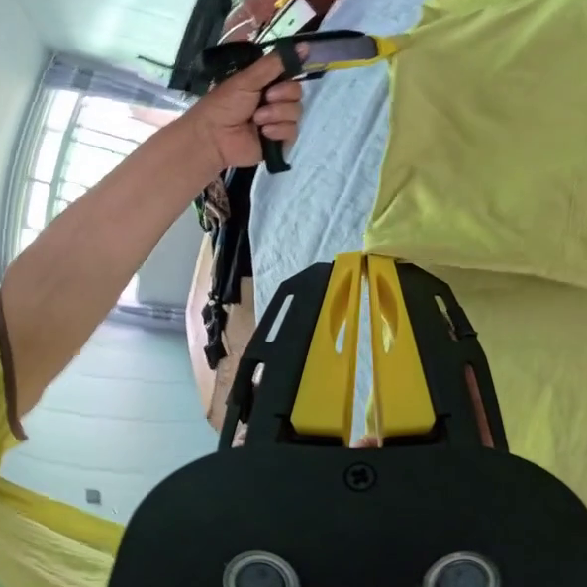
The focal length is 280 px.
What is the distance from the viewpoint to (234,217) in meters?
1.43

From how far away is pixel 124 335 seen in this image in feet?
10.38

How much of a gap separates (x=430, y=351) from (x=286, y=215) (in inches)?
13.86

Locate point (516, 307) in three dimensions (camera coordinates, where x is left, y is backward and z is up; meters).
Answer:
(-0.113, -0.111, -0.010)

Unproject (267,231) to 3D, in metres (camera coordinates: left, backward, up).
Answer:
(0.043, -0.442, 0.098)

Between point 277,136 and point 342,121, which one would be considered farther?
point 342,121

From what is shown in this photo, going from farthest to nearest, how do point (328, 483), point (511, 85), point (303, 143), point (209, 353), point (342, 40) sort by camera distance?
point (209, 353)
point (303, 143)
point (342, 40)
point (511, 85)
point (328, 483)

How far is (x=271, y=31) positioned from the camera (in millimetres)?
1056

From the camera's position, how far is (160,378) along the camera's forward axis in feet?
9.12

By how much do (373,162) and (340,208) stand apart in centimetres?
6.0

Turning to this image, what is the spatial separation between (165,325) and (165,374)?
848mm

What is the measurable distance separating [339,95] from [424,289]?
0.36 metres

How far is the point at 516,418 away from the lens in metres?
0.10

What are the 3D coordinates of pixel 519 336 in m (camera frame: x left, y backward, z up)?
(-0.112, -0.108, -0.025)

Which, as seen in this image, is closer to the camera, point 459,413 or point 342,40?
point 459,413

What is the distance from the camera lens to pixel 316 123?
1.198 ft

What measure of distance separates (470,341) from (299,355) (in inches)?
1.98

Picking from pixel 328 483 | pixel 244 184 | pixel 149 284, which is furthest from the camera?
pixel 149 284

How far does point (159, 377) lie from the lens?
278.6 cm

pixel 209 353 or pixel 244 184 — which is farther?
pixel 209 353

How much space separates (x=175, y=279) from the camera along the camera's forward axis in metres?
3.38

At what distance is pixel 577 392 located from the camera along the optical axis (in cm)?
7.6

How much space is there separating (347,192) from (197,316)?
2.32 meters
